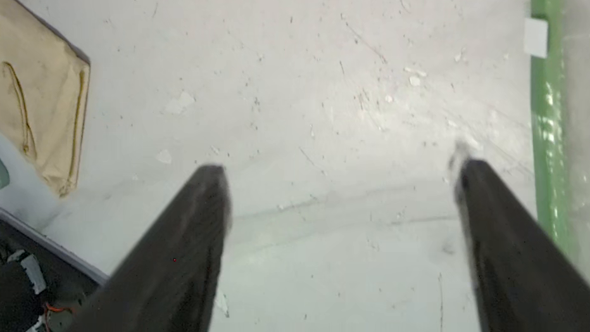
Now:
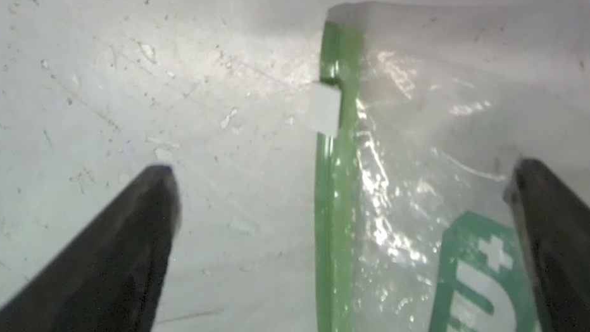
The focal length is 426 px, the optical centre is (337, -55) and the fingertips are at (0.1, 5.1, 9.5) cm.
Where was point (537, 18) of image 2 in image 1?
out of view
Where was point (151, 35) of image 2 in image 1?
out of view
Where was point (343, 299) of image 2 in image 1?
[558, 186]
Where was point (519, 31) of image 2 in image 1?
out of view
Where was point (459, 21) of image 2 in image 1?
out of view
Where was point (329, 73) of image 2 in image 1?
[537, 11]
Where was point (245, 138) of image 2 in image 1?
[473, 70]
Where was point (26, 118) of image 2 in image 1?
[330, 53]
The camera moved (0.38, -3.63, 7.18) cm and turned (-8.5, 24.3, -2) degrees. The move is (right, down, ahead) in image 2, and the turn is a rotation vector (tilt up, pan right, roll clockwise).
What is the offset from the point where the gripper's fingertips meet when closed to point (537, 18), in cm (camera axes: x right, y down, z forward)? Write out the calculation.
In image 1: out of view, so can't triangulate
Estimated depth: about 12.3 cm
Right of the camera = (x - centre x) * depth / focal length = (537 - 337) * 12.3 / 426 = 5.8 cm
Down from the camera = (y - centre y) * depth / focal length = (18 - (-55)) * 12.3 / 426 = 2.1 cm
From the fingertips = (right, down, depth) - fingertips = (5.8, 2.1, 12.3) - (0.1, 5.1, 9.5) = (5.7, -3.0, 2.8) cm
Would closing now pinch that exact spot? no
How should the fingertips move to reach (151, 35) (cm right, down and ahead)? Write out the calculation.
In image 1: out of view, so can't triangulate
Estimated depth: about 13.5 cm
Right of the camera: about -5.9 cm
Down from the camera: about 2.7 cm
From the fingertips = (right, down, depth) - fingertips = (-5.9, 2.7, 13.5) - (0.1, 5.1, 9.5) = (-6.0, -2.4, 4.0) cm
Would closing now pinch that exact spot? no
